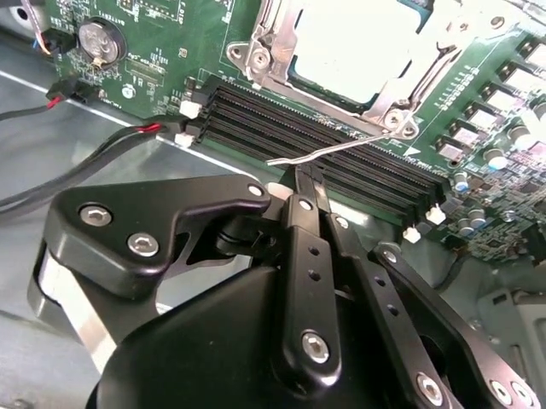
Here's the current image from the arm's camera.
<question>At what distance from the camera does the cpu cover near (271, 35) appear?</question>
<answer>15 cm</answer>
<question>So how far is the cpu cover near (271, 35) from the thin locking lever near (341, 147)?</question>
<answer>7 cm</answer>
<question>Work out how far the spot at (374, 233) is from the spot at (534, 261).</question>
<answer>9 cm</answer>
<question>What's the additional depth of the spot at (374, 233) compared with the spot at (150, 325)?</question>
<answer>15 cm</answer>
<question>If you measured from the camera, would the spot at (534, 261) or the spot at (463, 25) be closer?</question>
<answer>the spot at (463, 25)</answer>
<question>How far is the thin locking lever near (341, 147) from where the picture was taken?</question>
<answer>18 cm</answer>
